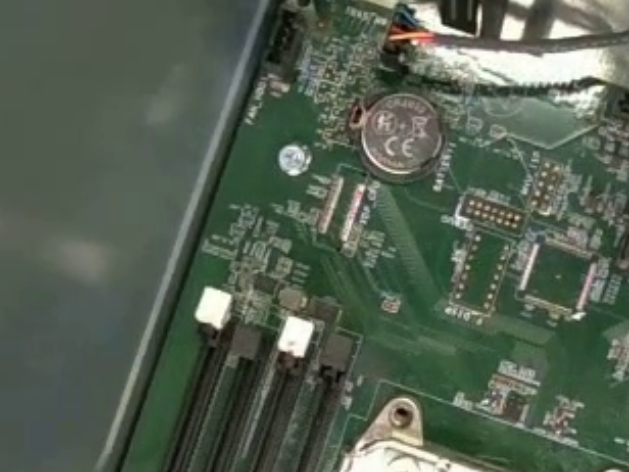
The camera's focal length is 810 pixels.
(1) what is the distance from camera to the coin battery near (401, 135) minus the distance to the surface at (80, 338)
In millimetres, please. Use a full sentence.
Solution: Seen from the camera, the coin battery near (401, 135) lies further off than the surface at (80, 338) by about 31 millimeters.
(2) distance from camera to the green circuit board near (581, 176), in millimetres? Use a full sentence.
Solution: The estimated depth of the green circuit board near (581, 176) from the camera is 197 millimeters.
(3) Tell me how far into the scene the surface at (454, 323) sits, measured from the camera. In millimetres, please. Use a full sentence.
Solution: From where the picture was taken, the surface at (454, 323) is about 199 millimeters away.
(4) Distance of the surface at (262, 403) from the lens, in millimetres? Use a full sentence.
Solution: In this image, the depth of the surface at (262, 403) is roughly 203 millimeters.
(5) Camera-to-surface at (178, 74) range, in millimetres? Use a full sentence.
Solution: From the viewpoint of this photo, the surface at (178, 74) is 170 millimeters away.
(6) Need depth of the surface at (448, 276) from the camera. In millimetres, please. Use a full sentence.
Solution: The camera is separated from the surface at (448, 276) by 200 millimeters.
